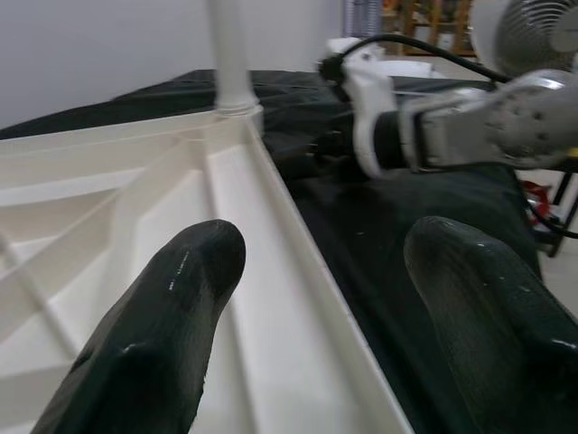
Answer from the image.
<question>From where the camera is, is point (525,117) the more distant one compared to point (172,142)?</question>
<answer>no</answer>
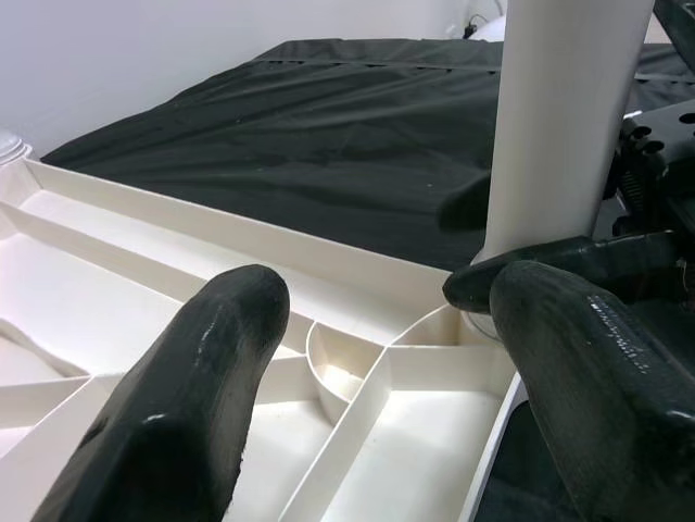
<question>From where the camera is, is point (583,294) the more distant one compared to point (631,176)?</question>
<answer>no</answer>
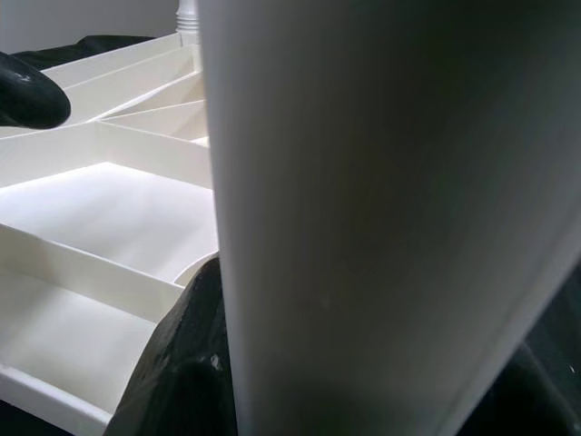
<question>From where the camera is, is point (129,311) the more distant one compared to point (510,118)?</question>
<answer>yes</answer>
